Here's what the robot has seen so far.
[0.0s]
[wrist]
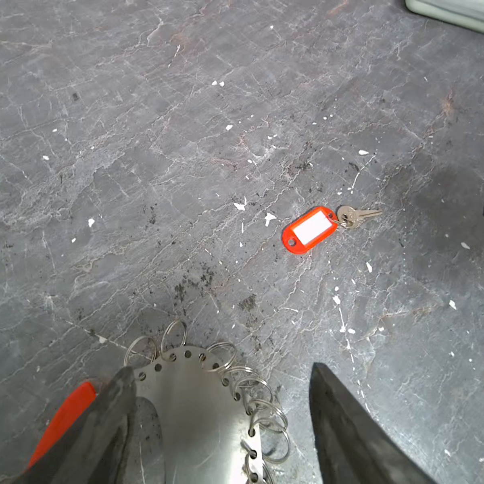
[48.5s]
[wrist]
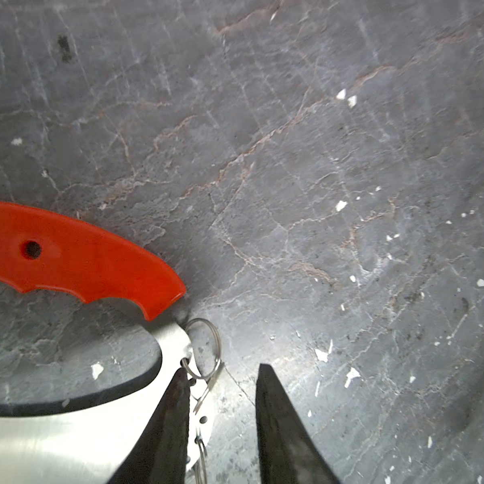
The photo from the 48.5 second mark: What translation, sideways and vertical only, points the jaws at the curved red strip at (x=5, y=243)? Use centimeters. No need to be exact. Shift it 8 cm to the left and 4 cm up.
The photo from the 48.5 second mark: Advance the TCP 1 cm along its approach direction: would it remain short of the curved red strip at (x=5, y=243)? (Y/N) Y
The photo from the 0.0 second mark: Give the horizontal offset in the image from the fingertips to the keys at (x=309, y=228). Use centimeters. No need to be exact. That's 7 cm to the right.
